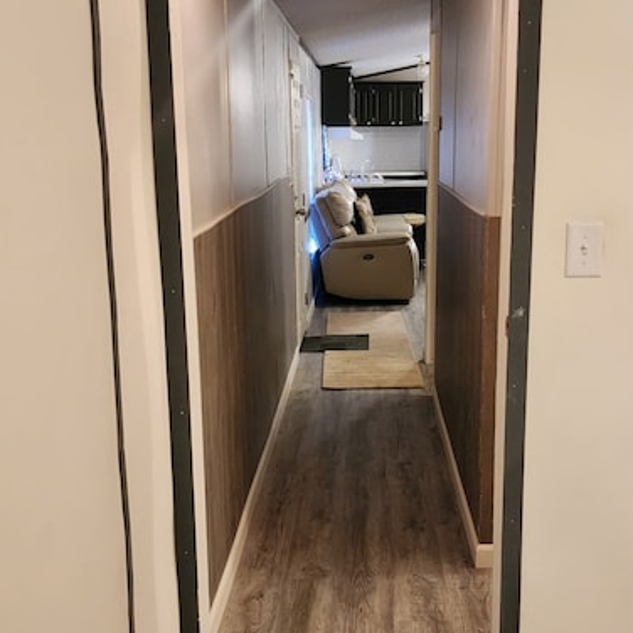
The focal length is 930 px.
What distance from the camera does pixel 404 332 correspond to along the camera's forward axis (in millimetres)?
6652

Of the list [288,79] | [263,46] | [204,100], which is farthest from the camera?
[288,79]

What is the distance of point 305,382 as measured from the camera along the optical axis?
5.43 meters

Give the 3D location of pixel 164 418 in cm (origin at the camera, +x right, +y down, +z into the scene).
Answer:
(-35, 23, 215)

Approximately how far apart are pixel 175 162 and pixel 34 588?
3.58ft

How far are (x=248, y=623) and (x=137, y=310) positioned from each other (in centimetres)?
130

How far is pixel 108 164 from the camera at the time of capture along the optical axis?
1718 millimetres

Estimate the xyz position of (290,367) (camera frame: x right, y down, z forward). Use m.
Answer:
(-0.15, 0.30, 5.48)

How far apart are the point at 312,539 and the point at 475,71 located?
1.77 m

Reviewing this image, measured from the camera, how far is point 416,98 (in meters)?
11.6

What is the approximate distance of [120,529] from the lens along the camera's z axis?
176cm

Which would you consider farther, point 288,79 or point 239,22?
point 288,79

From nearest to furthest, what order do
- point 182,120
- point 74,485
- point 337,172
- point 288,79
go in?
point 74,485
point 182,120
point 288,79
point 337,172

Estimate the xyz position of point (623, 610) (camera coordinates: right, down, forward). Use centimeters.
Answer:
(77, 73, 227)

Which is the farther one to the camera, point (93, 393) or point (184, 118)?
point (184, 118)

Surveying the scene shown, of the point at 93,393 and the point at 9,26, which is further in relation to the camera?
the point at 93,393

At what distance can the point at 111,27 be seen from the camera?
5.84 ft

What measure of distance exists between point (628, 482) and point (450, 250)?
7.28 ft

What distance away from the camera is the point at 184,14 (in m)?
2.49

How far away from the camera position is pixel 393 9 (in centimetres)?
560

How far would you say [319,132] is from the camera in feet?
31.4

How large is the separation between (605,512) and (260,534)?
153 centimetres

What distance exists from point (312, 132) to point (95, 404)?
7.07 m
